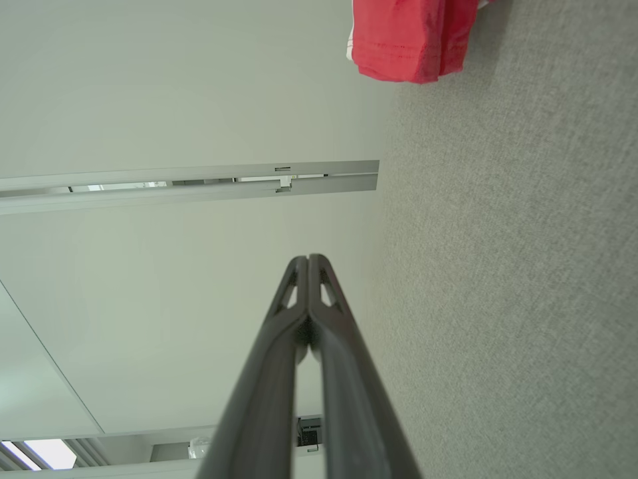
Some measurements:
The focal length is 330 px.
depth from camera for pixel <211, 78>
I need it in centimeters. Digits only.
62.7
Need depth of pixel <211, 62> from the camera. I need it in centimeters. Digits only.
61.2
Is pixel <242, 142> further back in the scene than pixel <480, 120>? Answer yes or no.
yes
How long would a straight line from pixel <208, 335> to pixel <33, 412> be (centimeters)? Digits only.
79.4
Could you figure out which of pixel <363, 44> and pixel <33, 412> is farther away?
pixel <33, 412>
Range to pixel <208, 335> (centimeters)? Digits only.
101.9
